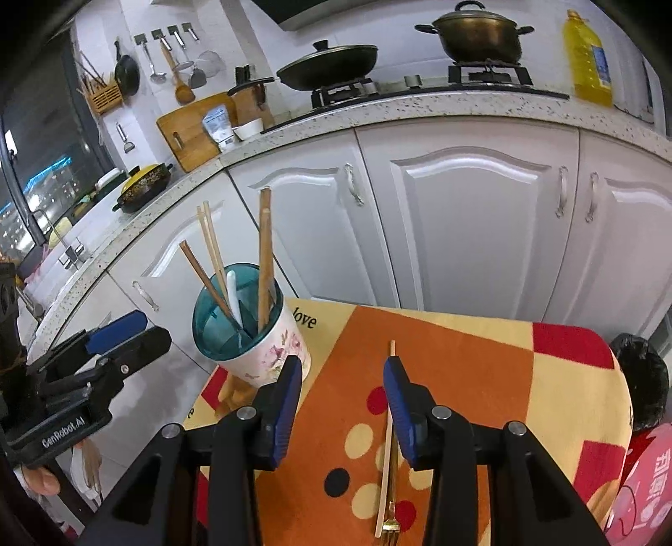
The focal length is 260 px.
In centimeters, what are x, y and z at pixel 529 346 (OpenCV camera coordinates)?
(23.6, 5.9, 25.2)

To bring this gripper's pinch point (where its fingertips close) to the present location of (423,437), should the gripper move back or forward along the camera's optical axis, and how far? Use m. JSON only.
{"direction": "back", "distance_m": 0.057}

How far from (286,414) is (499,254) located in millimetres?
580

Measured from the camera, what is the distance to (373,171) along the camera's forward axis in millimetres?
508

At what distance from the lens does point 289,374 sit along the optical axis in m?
0.11

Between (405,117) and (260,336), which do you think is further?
(405,117)

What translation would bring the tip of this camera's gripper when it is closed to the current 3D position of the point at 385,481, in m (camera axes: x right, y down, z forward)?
(0.046, 0.147, 0.080)

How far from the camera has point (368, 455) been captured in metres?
0.24

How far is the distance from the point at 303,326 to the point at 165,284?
1.531ft

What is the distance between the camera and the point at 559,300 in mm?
480

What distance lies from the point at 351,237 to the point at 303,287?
1.287ft

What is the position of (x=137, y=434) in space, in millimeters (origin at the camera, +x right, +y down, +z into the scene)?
(-602, 409, 519)

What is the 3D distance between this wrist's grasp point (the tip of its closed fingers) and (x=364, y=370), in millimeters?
197

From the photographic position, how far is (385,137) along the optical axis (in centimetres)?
43.4

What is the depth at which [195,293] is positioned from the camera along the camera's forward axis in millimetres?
684

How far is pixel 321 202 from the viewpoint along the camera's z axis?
2.096 feet

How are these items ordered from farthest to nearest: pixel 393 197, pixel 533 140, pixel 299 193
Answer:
pixel 299 193, pixel 393 197, pixel 533 140

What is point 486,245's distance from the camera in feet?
1.65

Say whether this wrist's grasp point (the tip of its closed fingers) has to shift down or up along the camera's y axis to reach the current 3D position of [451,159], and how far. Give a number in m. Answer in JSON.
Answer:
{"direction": "up", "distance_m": 0.298}

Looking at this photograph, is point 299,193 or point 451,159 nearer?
point 451,159

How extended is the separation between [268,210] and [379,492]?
0.927 ft

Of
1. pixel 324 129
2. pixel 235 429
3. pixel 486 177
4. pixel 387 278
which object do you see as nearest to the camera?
pixel 235 429

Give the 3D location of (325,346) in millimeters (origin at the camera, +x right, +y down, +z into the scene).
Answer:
(-19, 68, 364)

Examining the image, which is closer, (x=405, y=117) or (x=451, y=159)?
(x=405, y=117)

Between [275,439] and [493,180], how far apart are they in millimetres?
521

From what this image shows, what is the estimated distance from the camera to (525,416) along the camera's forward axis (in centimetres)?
20.1

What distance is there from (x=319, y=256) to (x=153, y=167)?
752 millimetres
